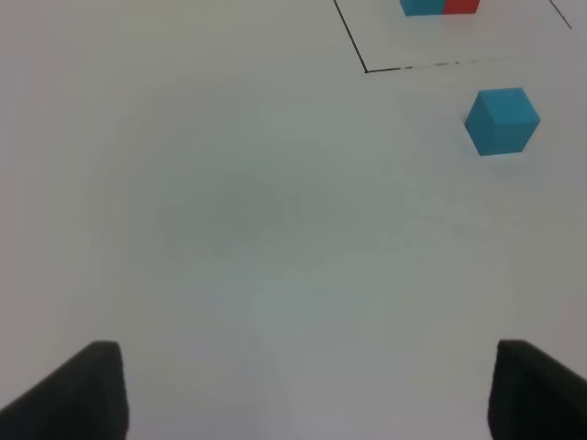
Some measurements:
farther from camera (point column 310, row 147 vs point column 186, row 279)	point column 310, row 147
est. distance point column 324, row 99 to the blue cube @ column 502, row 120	14.8 centimeters
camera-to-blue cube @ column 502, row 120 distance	44.4 centimeters
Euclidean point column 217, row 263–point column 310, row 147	13.2 centimeters
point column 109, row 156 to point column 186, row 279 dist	12.3 centimeters
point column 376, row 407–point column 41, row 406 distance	27.9 centimeters
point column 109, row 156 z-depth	42.4 centimeters
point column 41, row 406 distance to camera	8.6 centimeters
